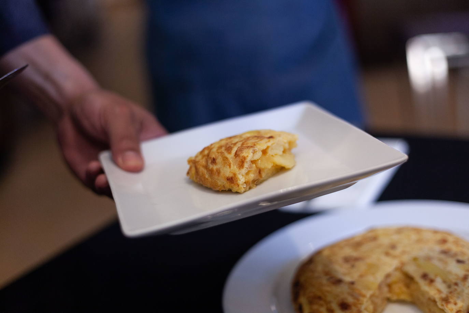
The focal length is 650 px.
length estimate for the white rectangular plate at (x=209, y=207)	23.0 centimeters
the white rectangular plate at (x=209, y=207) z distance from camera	49.2 centimeters
